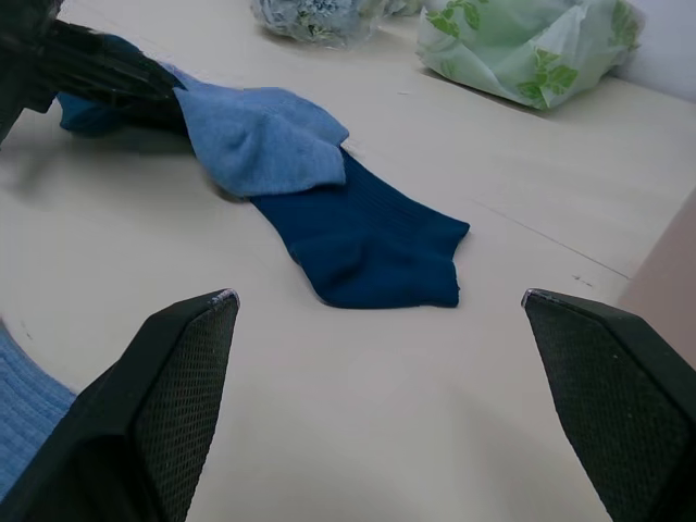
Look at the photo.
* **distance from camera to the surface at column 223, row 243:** 21.0 centimetres
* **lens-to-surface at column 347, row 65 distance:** 41.5 centimetres
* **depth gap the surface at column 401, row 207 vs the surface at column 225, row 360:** 15.4 centimetres
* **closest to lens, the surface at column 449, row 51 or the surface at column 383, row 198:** the surface at column 383, row 198
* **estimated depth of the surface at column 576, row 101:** 44.5 centimetres
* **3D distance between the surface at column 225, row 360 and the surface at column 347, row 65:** 38.7 centimetres
